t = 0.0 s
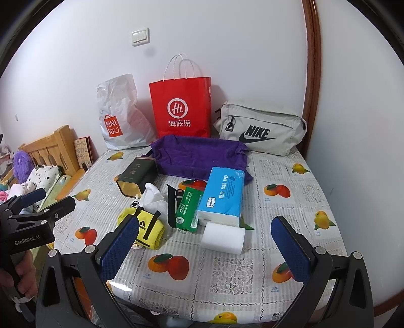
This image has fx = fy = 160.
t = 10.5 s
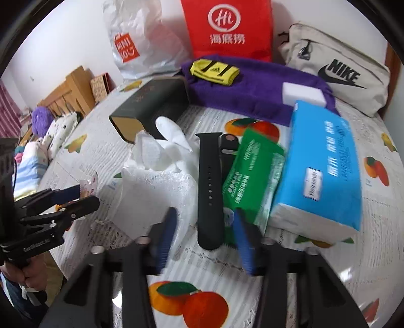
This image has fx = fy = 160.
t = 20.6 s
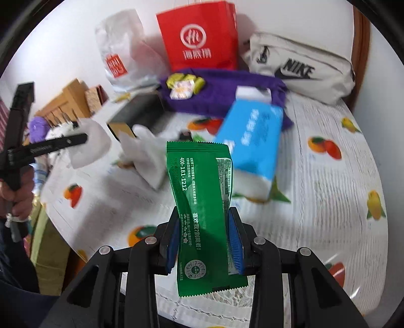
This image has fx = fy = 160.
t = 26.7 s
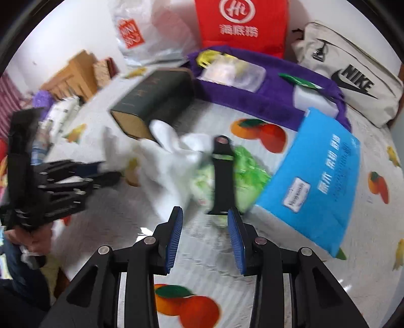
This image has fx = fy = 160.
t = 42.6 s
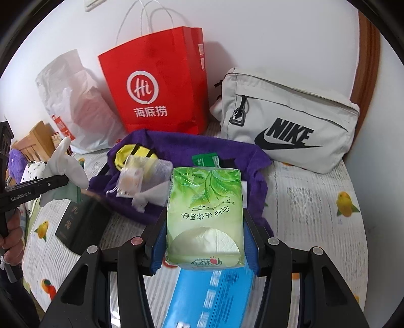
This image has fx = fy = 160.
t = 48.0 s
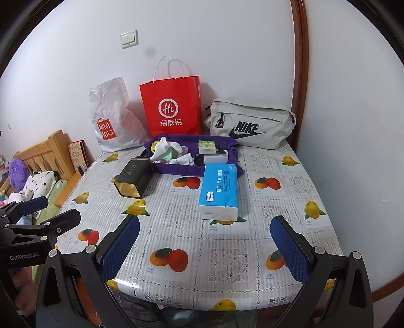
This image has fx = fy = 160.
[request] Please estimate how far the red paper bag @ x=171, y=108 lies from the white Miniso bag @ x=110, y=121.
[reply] The 3D distance between the red paper bag @ x=171, y=108 and the white Miniso bag @ x=110, y=121 comes to 25.8 cm.
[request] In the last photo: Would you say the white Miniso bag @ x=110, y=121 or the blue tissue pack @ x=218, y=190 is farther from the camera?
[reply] Given the white Miniso bag @ x=110, y=121 and the blue tissue pack @ x=218, y=190, the farther one from the lens is the white Miniso bag.
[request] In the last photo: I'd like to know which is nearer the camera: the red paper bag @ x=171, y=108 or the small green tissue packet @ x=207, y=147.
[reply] Out of the red paper bag @ x=171, y=108 and the small green tissue packet @ x=207, y=147, closest to the camera is the small green tissue packet.
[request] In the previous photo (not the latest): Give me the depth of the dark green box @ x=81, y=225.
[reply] In camera coordinates, the dark green box @ x=81, y=225 has a depth of 18.9 cm.
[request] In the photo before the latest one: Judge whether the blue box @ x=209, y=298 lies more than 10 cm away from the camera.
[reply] Yep.
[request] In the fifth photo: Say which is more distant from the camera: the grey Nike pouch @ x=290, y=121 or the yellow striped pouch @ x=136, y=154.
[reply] Of the grey Nike pouch @ x=290, y=121 and the yellow striped pouch @ x=136, y=154, the more distant from the viewpoint is the yellow striped pouch.
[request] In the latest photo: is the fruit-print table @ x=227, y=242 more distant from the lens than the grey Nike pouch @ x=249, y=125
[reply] Nope.
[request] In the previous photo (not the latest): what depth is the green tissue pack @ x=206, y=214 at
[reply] The green tissue pack @ x=206, y=214 sits 10.2 cm from the camera.
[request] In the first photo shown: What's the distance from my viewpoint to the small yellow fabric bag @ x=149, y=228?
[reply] The z-distance from the camera to the small yellow fabric bag @ x=149, y=228 is 30.0 cm.
